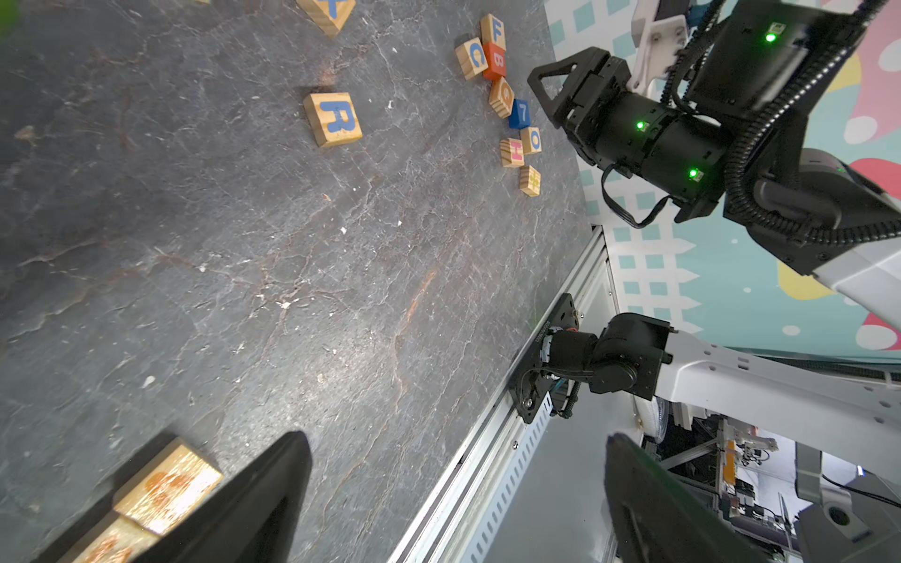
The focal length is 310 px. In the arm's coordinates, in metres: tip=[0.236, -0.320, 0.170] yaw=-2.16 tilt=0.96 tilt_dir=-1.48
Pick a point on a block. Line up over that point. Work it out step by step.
Block: at (161, 495)
Spot straight below the gripper: (272, 371)
Offset right in the image ≈ -0.052 m
Offset up in the image ≈ -0.045 m
Image right, in the arm's axes = (cos(yaw), sin(yaw)) = (cos(-2.16), sin(-2.16)) = (-0.556, -0.831)
Image up, in the arm's axes = (-sin(yaw), cos(yaw)) = (0.831, -0.556)
Move = offset right × image right + offset up × image up = -0.052 × (-0.556, -0.831) + (-0.045) × (0.831, -0.556) = (-0.008, 0.068) m
Goal = tip + move = (0.236, -0.320) + (-0.008, 0.068) = (0.228, -0.252) m
Distance to move = √((-0.008)² + 0.068²) = 0.068 m
Lined up before moving (within 0.02 m)? 0.068 ≥ 0.02, so no
